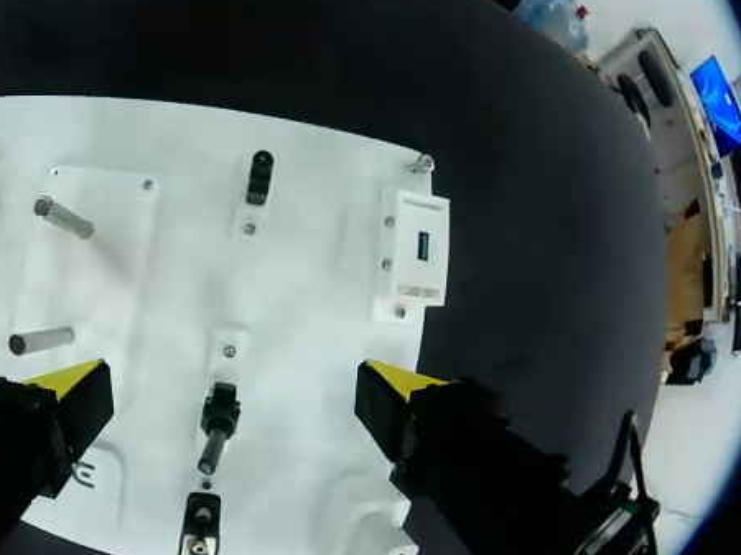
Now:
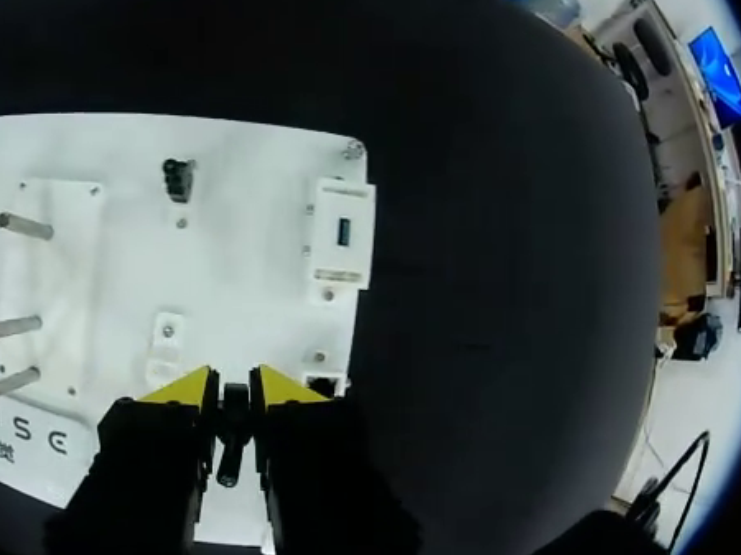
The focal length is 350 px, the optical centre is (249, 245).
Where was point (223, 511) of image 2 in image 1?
[275, 544]
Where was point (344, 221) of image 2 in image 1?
[424, 235]
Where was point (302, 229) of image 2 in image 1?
[377, 242]
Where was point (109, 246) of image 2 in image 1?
[161, 249]
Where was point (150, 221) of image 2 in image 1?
[212, 224]
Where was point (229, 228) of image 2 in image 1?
[301, 236]
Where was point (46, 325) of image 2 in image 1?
[80, 339]
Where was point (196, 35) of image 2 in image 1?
[258, 31]
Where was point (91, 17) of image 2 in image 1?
[139, 1]
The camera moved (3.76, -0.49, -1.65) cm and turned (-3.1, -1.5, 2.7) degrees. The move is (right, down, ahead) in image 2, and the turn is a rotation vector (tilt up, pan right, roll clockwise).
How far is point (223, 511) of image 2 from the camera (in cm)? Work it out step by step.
Same point in image 1: (275, 544)
Lens distortion: too large to triangulate
Depth by eye: about 15.9 cm
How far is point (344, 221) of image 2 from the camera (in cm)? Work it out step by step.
Same point in image 1: (424, 235)
Lens distortion: too large to triangulate
Depth by eye: about 15.5 cm
